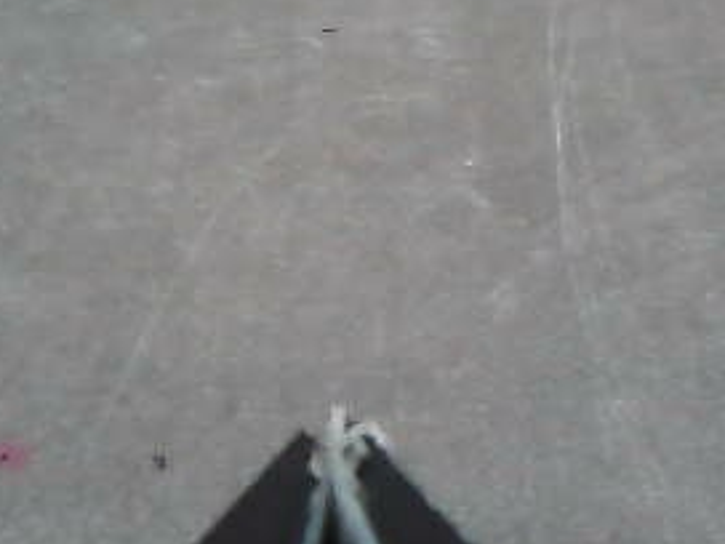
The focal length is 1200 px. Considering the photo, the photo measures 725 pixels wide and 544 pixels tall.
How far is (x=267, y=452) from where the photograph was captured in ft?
0.974

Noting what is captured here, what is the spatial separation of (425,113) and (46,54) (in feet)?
0.488

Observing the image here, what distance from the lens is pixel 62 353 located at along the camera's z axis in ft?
1.055

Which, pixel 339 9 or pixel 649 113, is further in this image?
pixel 339 9

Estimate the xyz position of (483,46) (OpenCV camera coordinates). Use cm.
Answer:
(5.0, -9.2, 48.8)

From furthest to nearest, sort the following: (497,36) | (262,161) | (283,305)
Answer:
(497,36) > (262,161) > (283,305)

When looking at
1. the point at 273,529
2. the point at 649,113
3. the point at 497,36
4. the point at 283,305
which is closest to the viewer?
the point at 273,529

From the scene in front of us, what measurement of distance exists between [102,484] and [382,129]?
19.0cm

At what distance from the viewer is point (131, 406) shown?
12.08 inches

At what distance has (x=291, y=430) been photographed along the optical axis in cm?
30.3

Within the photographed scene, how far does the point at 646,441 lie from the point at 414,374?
0.062 m

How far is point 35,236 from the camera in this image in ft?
1.194

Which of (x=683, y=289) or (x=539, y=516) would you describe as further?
(x=683, y=289)

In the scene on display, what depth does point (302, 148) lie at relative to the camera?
415 mm

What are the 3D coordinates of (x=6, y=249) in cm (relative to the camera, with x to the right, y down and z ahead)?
(-10.6, -0.7, 35.8)

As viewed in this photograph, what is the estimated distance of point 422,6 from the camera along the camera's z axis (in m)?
0.518

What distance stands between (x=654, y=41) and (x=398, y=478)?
419 millimetres

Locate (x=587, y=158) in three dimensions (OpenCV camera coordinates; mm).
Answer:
(79, -40, 420)

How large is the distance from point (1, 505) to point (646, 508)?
151 millimetres

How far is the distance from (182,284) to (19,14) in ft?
0.647

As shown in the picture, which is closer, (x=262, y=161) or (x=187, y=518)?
(x=187, y=518)

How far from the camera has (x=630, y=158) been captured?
0.421m

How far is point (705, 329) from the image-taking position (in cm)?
34.5
